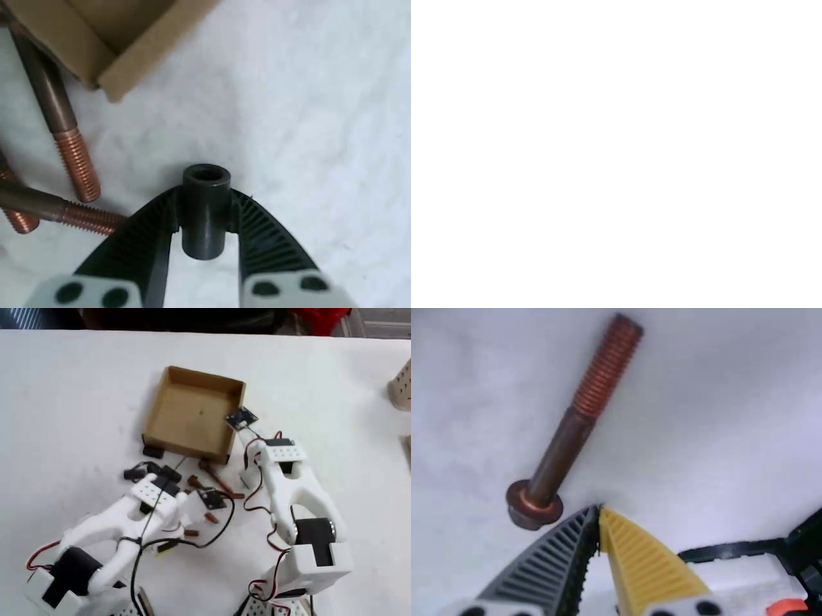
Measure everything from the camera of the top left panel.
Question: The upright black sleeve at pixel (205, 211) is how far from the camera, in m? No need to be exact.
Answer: Somewhere near 0.11 m.

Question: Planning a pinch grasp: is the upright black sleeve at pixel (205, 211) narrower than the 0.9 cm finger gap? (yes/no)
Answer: no

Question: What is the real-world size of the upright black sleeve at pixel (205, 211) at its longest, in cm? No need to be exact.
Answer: Around 4 cm long.

